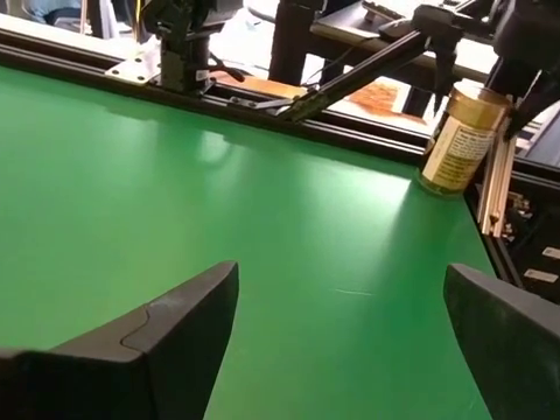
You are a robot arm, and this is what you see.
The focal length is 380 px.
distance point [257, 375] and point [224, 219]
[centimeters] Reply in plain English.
Best guess: 13.5 centimetres.
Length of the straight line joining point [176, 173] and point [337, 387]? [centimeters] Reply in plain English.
Just about 23.3 centimetres.
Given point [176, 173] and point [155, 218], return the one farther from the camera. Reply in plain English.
point [176, 173]
